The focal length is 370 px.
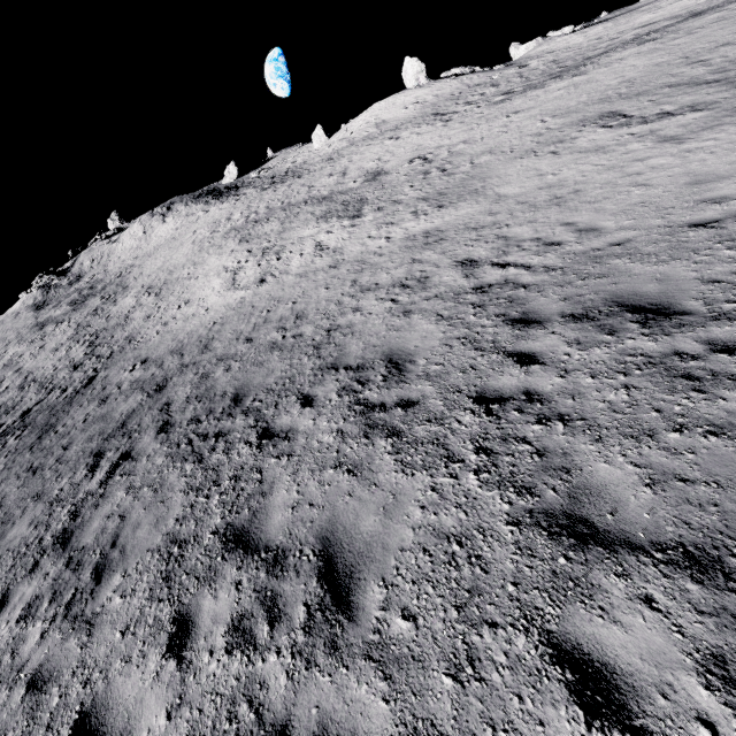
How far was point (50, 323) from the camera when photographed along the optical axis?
29531 mm

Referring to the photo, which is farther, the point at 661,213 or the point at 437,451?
the point at 661,213

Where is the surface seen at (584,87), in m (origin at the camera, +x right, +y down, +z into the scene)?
(11.02, -14.23, 18.70)

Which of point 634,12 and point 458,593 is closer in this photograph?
point 458,593

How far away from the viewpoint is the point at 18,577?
6.28 m

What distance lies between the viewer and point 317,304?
12.4 meters

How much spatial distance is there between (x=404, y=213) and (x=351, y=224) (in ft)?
10.9

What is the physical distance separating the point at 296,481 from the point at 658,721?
4.38m

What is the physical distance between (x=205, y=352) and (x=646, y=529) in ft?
42.5

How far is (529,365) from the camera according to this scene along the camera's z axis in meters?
5.62

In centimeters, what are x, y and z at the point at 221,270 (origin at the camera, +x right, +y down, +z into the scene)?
(-920, -610, 2309)

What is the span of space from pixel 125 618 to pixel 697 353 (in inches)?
311

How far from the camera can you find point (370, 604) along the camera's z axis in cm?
361

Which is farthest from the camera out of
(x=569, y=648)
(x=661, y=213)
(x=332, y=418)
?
(x=661, y=213)

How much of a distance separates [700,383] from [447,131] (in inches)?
1043

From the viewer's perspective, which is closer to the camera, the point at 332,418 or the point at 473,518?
the point at 473,518

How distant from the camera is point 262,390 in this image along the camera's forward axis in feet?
28.5

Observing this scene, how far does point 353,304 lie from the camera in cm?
1108

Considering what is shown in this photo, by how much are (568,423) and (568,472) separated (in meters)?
0.73

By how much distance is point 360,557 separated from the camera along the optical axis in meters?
4.07

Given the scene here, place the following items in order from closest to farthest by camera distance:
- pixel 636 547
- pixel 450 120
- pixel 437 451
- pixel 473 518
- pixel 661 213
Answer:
pixel 636 547, pixel 473 518, pixel 437 451, pixel 661 213, pixel 450 120

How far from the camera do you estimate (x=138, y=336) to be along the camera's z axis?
741 inches

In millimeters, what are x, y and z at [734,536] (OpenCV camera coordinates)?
(2895, 1331, 2908)
